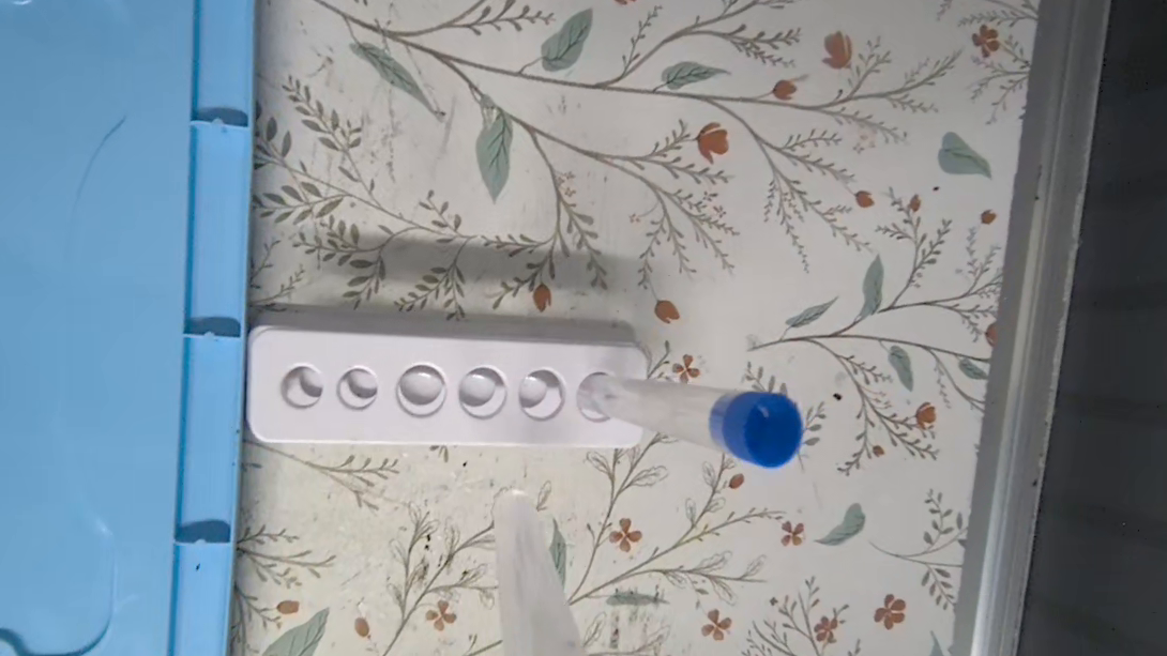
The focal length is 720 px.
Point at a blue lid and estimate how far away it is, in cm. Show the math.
Position in the image: (754, 421)
Edge pixels: (711, 420), (801, 435)
Apparent size = sqrt((801 - 711)**2 + (435 - 420)**2) = 91 px
True size ~ 2.0 cm
Distance = focal length * true size / apparent size = 720 * 2.0 / 91 = 15.8 cm
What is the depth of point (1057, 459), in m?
0.422
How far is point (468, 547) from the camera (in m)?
0.312
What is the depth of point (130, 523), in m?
0.277
